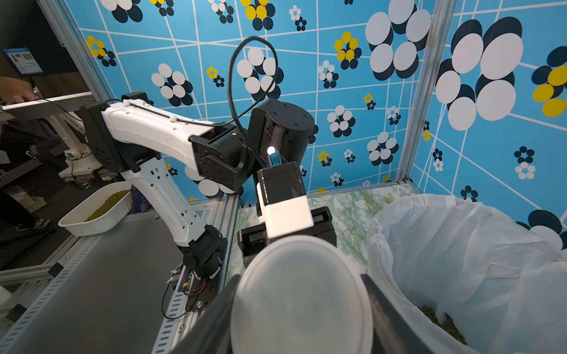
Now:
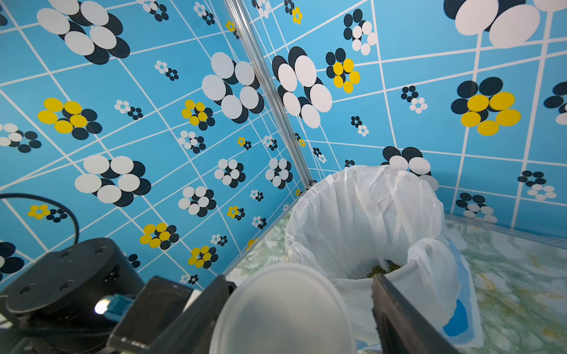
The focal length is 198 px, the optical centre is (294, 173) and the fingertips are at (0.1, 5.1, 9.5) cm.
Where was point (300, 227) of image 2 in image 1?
[391, 223]
